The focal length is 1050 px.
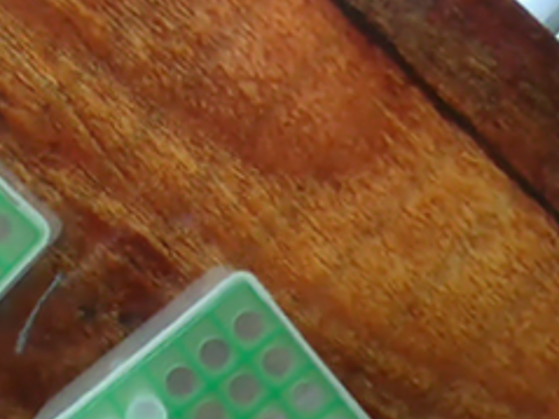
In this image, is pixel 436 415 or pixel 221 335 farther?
pixel 436 415

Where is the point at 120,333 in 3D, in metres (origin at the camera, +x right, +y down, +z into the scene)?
(-0.079, 0.062, 0.521)

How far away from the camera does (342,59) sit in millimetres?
532

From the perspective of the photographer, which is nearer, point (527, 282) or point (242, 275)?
point (242, 275)

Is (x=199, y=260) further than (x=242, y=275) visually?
Yes

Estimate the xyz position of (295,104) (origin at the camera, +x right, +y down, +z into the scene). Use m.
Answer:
(0.008, -0.052, 0.529)

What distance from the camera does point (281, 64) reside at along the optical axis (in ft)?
1.733

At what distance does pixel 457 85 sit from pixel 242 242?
132 millimetres

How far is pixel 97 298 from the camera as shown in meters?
0.519

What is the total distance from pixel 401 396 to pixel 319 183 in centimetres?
11.6

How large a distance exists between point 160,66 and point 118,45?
2.3 centimetres

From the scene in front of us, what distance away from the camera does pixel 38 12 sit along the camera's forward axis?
0.514m

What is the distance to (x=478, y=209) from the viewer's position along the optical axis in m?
0.541

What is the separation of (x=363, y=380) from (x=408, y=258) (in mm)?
65

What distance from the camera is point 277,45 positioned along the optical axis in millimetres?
528

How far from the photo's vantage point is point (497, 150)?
0.542 m

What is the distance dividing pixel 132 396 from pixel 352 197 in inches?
7.31

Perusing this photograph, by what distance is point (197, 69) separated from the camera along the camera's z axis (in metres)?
0.524

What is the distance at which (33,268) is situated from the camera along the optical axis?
0.514 m

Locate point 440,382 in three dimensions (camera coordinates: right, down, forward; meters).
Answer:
(0.082, 0.088, 0.540)

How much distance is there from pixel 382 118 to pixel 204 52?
0.094m
